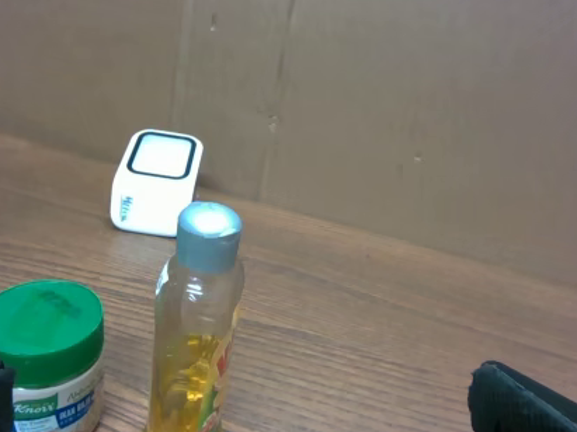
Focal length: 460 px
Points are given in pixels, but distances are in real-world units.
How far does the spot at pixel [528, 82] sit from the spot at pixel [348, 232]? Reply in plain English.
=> The spot at pixel [348, 232] and the spot at pixel [528, 82] sit about 10.7 inches from each other.
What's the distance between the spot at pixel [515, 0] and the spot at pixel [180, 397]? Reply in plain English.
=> The actual distance between the spot at pixel [515, 0] and the spot at pixel [180, 397] is close to 20.6 inches.
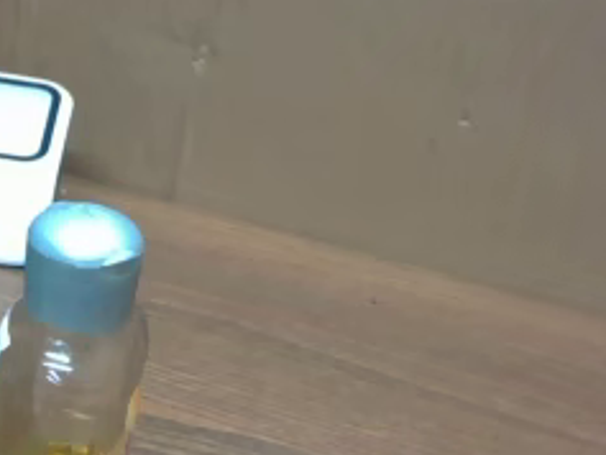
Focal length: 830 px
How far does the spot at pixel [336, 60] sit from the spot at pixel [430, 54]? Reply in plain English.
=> The spot at pixel [430, 54] and the spot at pixel [336, 60] sit about 2.5 inches from each other.
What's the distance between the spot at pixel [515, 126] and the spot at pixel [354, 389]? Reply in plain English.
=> The actual distance between the spot at pixel [515, 126] and the spot at pixel [354, 389] is close to 9.3 inches.
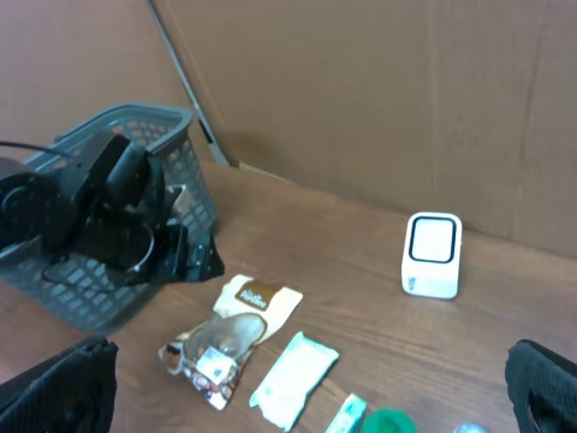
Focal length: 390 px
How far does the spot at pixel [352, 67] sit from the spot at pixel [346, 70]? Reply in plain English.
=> The spot at pixel [346, 70] and the spot at pixel [352, 67] sit about 0.6 inches from each other.
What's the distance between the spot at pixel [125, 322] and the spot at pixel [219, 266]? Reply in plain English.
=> The actual distance between the spot at pixel [125, 322] and the spot at pixel [219, 266] is close to 14.5 inches.
